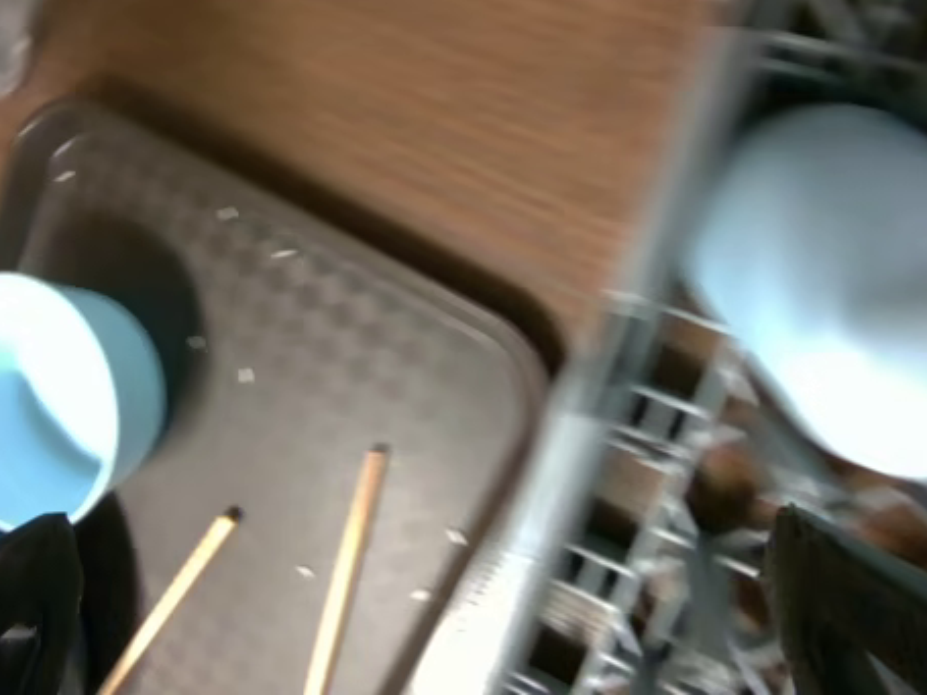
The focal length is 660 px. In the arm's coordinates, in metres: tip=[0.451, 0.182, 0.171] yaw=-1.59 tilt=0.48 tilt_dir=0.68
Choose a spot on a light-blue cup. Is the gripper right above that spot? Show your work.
Light-blue cup: at (41, 390)
Where the gripper would land: (570, 384)
Error right in the image ~ -0.279 m
Error up in the image ~ -0.019 m
Image right, in the arm's axes = (cos(yaw), sin(yaw)) = (cos(-1.59), sin(-1.59)) = (-0.019, -1.000)
Image up, in the arm's axes = (-sin(yaw), cos(yaw)) = (1.000, -0.019)
Move = error right * image right + error up * image up = -0.279 * (-0.019, -1.000) + (-0.019) * (1.000, -0.019) = (-0.014, 0.279) m
Goal = tip + move = (0.451, 0.182) + (-0.014, 0.279) = (0.437, 0.461) m
Length of the move = sqrt((-0.014)**2 + 0.279**2) = 0.279 m
Lined up (within 0.02 m)? 0.279 >= 0.02, so no
